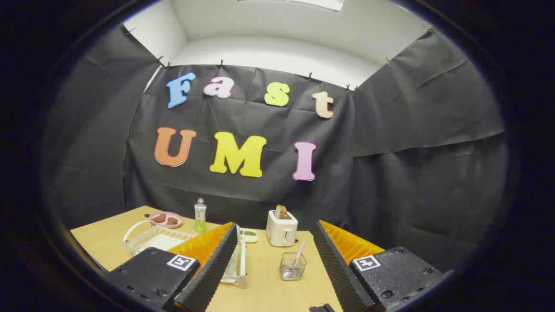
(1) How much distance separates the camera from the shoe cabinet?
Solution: I can't spot any shoe cabinet.
(2) Does the camera see the surface at (330,62) from a shorter distance than the surface at (262,181)?
Solution: no
(3) Locate the white toaster with one point.
Solution: (281,228)
(4) How far is the pink dish @ (166,219) away from the surface at (246,60)?
Solution: about 151.4 cm
(5) Locate the green bottle and estimate the distance from the camera (cm).
Solution: (200,216), 67.3 cm
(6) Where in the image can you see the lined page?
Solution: I can't answer that: there isn't a lined page in the photo.
(7) In this picture, how far from the camera is the surface at (150,208)?
Solution: about 71.7 cm
